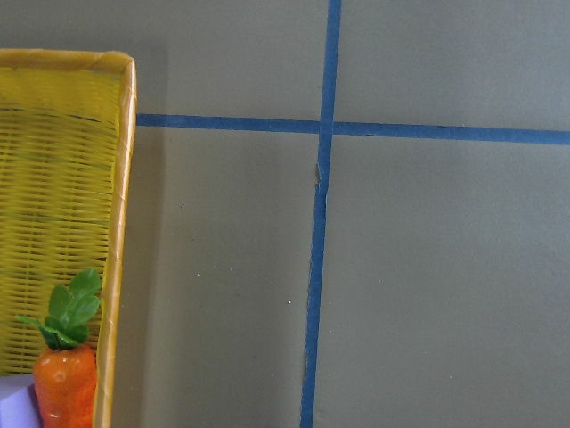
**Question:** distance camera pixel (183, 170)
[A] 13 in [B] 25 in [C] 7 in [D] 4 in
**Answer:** A

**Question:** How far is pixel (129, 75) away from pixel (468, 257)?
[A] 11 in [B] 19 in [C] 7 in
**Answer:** A

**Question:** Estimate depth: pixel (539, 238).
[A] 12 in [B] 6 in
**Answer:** A

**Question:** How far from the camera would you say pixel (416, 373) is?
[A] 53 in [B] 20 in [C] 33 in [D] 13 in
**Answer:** D

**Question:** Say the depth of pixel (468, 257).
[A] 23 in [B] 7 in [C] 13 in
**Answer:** C

